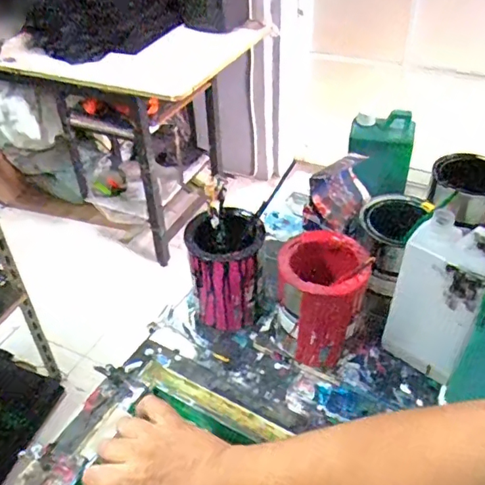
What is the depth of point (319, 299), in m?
0.597
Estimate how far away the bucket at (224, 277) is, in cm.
70.8
